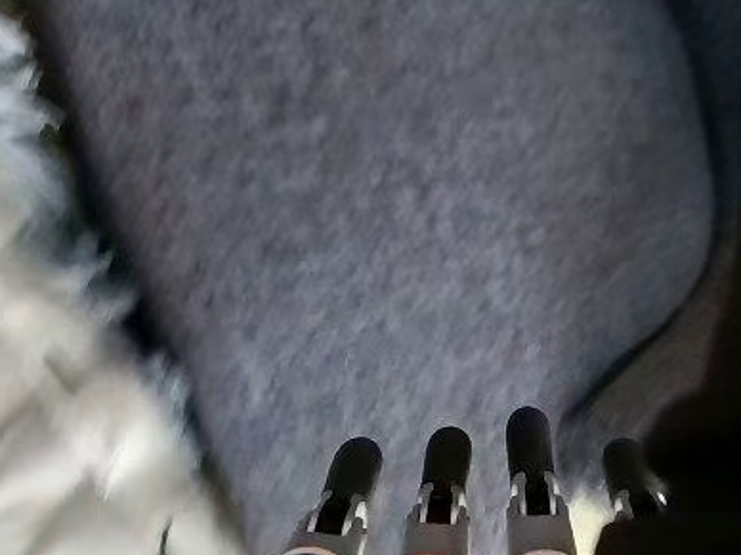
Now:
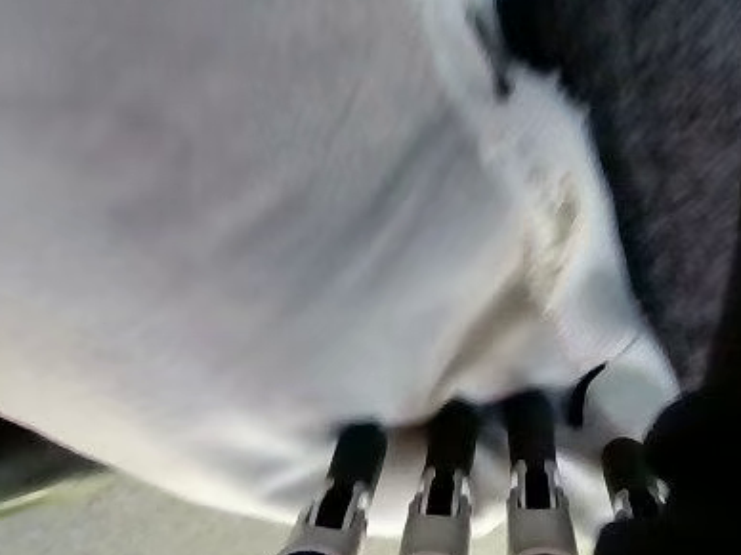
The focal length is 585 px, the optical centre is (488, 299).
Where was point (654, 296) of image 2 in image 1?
[234, 482]
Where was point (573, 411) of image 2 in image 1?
out of view
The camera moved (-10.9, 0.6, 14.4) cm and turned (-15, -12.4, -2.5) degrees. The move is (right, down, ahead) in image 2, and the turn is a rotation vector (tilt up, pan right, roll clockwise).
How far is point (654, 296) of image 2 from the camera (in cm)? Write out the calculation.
Same point in image 1: (234, 482)
Lens distortion: small
Without the rotation = (234, 482) rotated by (15, 12.4, 2.5) degrees = (378, 309)
Shift in x = 378 − 654 = -276 px
Pixels from centre = 378 − 488 = -110 px
Depth = (focal length × move right − pixels from centre × move ahead) / shift = (585 × (-10.9) − (-110) × 14.4) / (-276) = (-6376.5 − (-1584)) / (-276) = -4792.5 / (-276) = 17.4 cm
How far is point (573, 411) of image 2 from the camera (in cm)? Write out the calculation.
Same point in image 1: out of view, so can't triangulate
Estimated depth ≈ 15.8 cm
